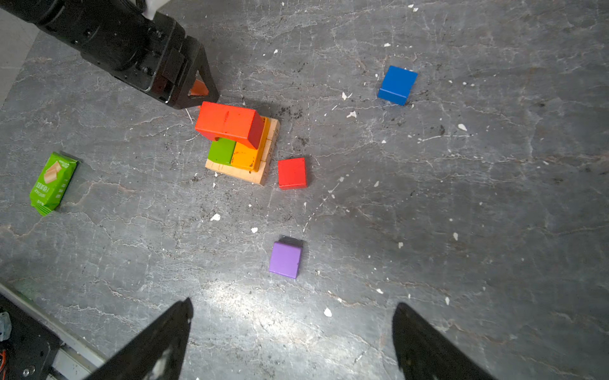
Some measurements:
### If the image's left-right axis were reversed, which side of the blue cube at (400, 78) would the red cube at (292, 170) be on: left or right?
right

### If the purple cube at (286, 254) were turned to face the blue cube at (400, 78), would it be facing to the left or right in the photo?
right

